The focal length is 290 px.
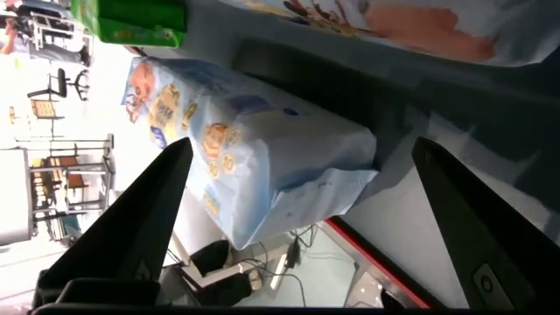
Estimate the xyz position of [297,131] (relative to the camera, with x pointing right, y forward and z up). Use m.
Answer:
(0.011, 0.161, 0.014)

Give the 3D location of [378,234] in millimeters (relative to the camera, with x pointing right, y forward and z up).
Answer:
(74, 213, -56)

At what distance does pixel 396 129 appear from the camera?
0.194 m

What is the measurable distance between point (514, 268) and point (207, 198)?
0.144m

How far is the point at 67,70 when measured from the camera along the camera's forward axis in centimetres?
359.4

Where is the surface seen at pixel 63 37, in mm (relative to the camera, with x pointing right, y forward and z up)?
(-2522, 3421, 1421)

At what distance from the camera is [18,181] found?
11.018 feet

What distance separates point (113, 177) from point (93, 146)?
48.0cm

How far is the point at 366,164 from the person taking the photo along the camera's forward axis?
20.1 centimetres

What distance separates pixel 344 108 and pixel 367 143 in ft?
0.127

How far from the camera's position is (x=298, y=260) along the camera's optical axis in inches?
55.47

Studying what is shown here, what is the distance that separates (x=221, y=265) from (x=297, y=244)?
0.520m

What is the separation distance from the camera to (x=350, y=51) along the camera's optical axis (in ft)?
0.697

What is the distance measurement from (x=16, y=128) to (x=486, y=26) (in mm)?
4721

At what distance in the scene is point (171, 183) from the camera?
10.5 cm

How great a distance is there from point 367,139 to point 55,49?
437.5 cm

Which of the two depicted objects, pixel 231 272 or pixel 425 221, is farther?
pixel 231 272

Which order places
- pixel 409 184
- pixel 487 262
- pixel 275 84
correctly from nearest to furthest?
1. pixel 487 262
2. pixel 409 184
3. pixel 275 84

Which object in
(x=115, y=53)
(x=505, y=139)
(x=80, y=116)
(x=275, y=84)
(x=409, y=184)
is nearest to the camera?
(x=505, y=139)

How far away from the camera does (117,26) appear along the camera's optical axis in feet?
1.166

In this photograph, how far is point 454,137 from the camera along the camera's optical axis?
0.169 meters

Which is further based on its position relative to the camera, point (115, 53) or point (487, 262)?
point (115, 53)

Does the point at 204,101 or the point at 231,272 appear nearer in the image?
the point at 204,101
